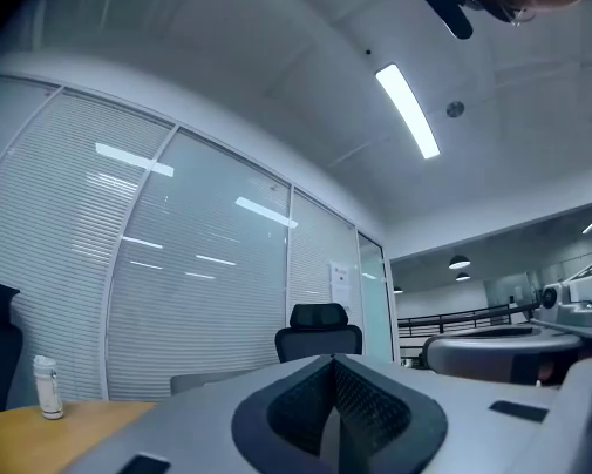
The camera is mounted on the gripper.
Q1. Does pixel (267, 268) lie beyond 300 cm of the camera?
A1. No

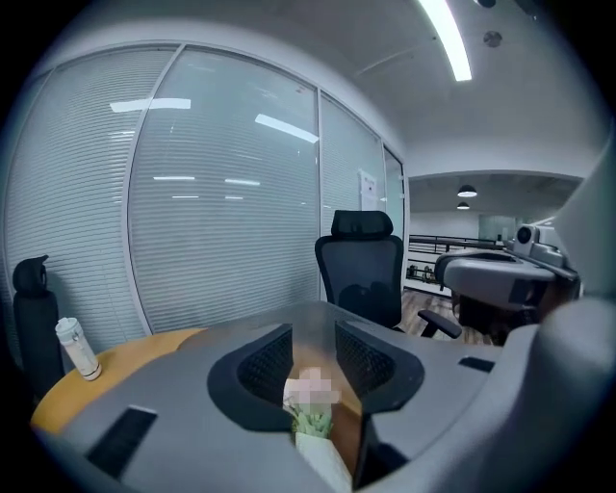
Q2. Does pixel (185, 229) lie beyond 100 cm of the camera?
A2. No

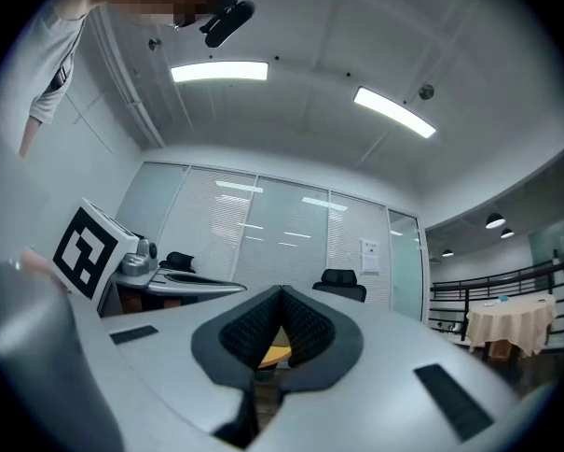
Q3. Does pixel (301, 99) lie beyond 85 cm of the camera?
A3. Yes

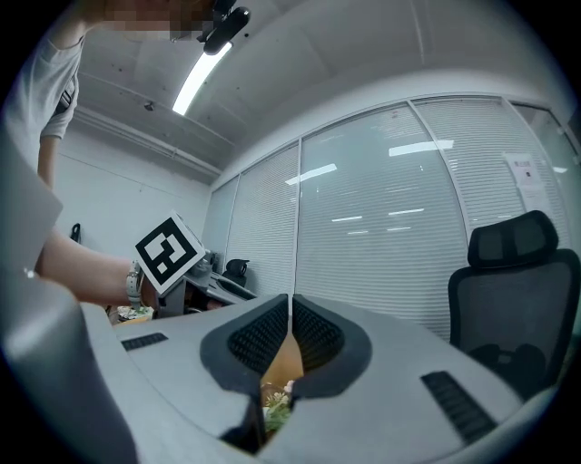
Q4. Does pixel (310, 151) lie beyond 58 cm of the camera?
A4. Yes

